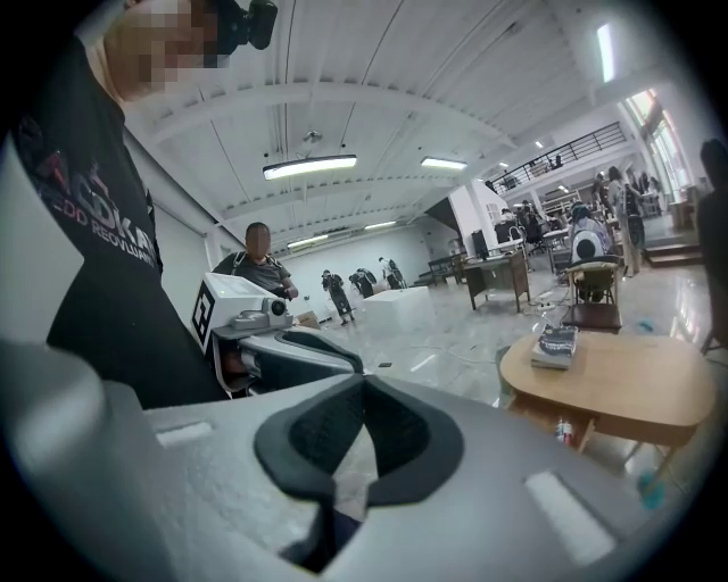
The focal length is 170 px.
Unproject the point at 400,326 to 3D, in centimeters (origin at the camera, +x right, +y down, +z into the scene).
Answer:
(58.8, 61.3, 270.8)

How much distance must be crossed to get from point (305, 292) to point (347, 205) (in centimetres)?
256.3

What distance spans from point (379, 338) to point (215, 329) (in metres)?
2.896

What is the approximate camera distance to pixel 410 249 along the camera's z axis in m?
4.964

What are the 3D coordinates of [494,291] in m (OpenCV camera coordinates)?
(2.069, 0.040, 2.359)

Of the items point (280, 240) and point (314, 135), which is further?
point (280, 240)

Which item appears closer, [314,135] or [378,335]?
[314,135]

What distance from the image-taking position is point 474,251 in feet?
14.681

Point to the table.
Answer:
[621,382]

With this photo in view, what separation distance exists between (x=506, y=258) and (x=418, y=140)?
2289mm

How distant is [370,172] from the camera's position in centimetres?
290.3

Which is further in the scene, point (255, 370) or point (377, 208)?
point (377, 208)

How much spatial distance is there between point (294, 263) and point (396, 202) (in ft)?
11.280

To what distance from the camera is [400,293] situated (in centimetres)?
306.0

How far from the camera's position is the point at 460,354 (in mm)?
1615

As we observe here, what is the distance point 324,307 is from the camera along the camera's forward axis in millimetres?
4616

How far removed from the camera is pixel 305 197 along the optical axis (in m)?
2.667

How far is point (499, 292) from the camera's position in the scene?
7.395 ft
